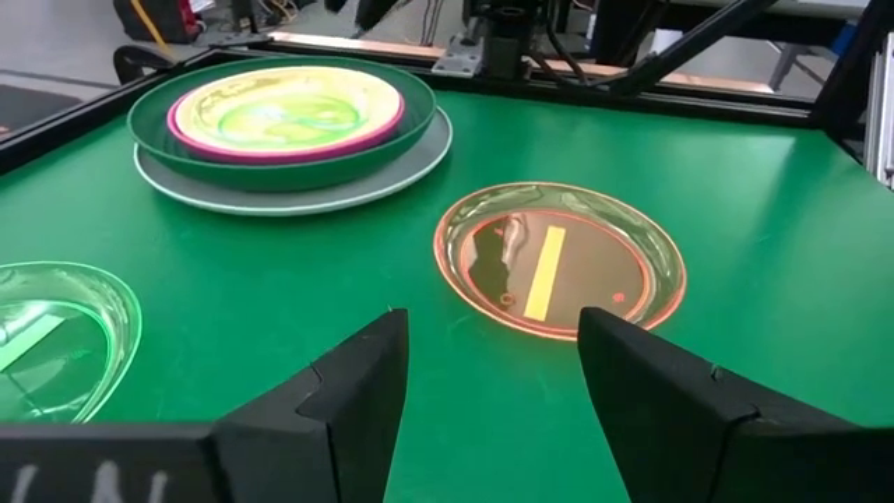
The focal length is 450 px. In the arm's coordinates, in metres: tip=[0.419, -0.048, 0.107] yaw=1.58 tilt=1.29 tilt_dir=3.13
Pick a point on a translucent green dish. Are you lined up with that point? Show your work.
Translucent green dish: at (57, 336)
Going straight down, the gripper lands: below the picture
Error right in the picture ≈ -0.206 m
Error up in the picture ≈ 0.086 m
Picture right, in the arm's axes = (cos(yaw), sin(yaw)) = (cos(1.58), sin(1.58)) = (-0.009, 1.000)
Picture up, in the arm's axes = (-sin(yaw), cos(yaw)) = (-1.000, -0.009)
Move = error right * picture right + error up * picture up = -0.206 * (-0.009, 1.000) + 0.086 * (-1.000, -0.009) = (-0.084, -0.207) m
New position = tip + move = (0.419, -0.048) + (-0.084, -0.207) = (0.335, -0.255) m
Length of the move = sqrt((-0.084)^2 + (-0.207)^2) = 0.223 m
Lined up (within 0.02 m)? 0.223 >= 0.02, so no
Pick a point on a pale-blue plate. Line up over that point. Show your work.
Pale-blue plate: at (418, 151)
Going straight down, the gripper lands: below the picture
Error right in the picture ≈ -0.032 m
Error up in the picture ≈ 0.279 m
Picture right, in the arm's axes = (cos(yaw), sin(yaw)) = (cos(1.58), sin(1.58)) = (-0.009, 1.000)
Picture up, in the arm's axes = (-sin(yaw), cos(yaw)) = (-1.000, -0.009)
Move = error right * picture right + error up * picture up = -0.032 * (-0.009, 1.000) + 0.279 * (-1.000, -0.009) = (-0.279, -0.035) m
New position = tip + move = (0.419, -0.048) + (-0.279, -0.035) = (0.140, -0.083) m
Length of the move = sqrt((-0.279)^2 + (-0.035)^2) = 0.281 m
Lined up before the move (within 0.02 m)? 0.281 >= 0.02, so no
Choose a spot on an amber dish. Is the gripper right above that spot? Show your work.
Amber dish: at (562, 261)
Going straight down, the gripper lands: below the picture
Error right in the picture ≈ 0.068 m
Error up in the picture ≈ 0.159 m
Picture right, in the arm's axes = (cos(yaw), sin(yaw)) = (cos(1.58), sin(1.58)) = (-0.009, 1.000)
Picture up, in the arm's axes = (-sin(yaw), cos(yaw)) = (-1.000, -0.009)
Move = error right * picture right + error up * picture up = 0.068 * (-0.009, 1.000) + 0.159 * (-1.000, -0.009) = (-0.160, 0.067) m
New position = tip + move = (0.419, -0.048) + (-0.160, 0.067) = (0.259, 0.019) m
Length of the move = sqrt((-0.160)^2 + 0.067^2) = 0.173 m
Lined up (within 0.02 m)? 0.173 >= 0.02, so no
